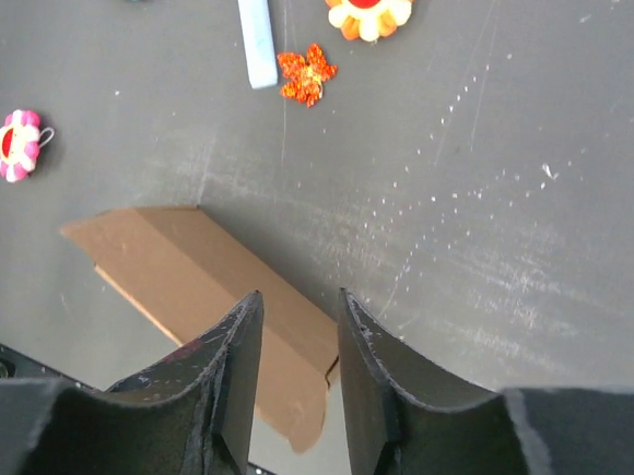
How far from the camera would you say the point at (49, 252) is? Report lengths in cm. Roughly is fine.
42cm
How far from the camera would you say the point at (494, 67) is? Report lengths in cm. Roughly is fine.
31cm
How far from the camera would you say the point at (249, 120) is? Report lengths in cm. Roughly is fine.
36cm
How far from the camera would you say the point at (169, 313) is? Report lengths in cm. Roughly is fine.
27cm
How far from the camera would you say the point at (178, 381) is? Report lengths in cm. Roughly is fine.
7cm
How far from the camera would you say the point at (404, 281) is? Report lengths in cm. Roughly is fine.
34cm
